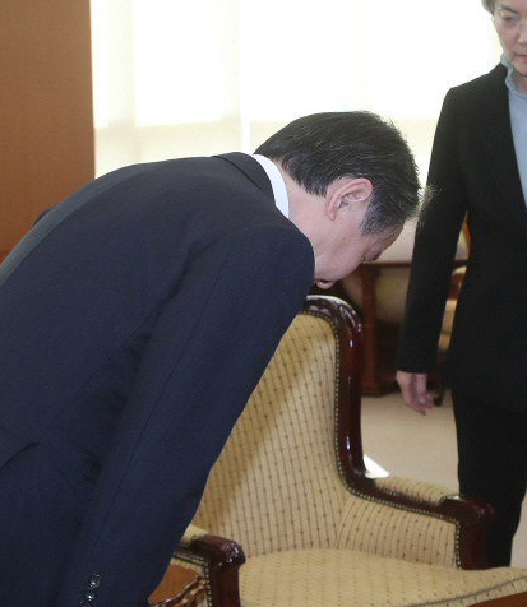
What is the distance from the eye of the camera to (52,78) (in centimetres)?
441

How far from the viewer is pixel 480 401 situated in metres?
2.64

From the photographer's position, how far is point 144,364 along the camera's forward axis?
4.19ft

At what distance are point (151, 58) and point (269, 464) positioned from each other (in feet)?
16.0

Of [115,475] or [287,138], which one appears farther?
[287,138]

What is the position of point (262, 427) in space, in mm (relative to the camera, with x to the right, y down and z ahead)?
(-3, 319, 2958)

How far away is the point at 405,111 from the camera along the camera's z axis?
7.50 m

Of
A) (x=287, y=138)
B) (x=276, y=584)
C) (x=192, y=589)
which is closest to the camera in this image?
(x=287, y=138)

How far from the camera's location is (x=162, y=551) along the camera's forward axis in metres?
1.27

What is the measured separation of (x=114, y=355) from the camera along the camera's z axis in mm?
1313

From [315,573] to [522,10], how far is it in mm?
1345

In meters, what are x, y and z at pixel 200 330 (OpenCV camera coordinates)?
(-0.07, 0.03, 1.25)

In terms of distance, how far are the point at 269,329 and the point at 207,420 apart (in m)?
0.12

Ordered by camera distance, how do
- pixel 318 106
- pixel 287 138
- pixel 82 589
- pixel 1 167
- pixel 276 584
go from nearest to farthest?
pixel 82 589 < pixel 287 138 < pixel 276 584 < pixel 1 167 < pixel 318 106

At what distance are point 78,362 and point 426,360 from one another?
1.59 m

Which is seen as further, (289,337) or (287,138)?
(289,337)

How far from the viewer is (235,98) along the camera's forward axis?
7.44 meters

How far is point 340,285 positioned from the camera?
6882 mm

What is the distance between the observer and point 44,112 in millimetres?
4380

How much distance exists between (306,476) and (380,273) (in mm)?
3666

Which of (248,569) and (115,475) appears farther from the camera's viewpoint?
(248,569)

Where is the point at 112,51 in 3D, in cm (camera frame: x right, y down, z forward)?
(-93, -156, 724)

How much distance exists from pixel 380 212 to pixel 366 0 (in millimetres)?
6215
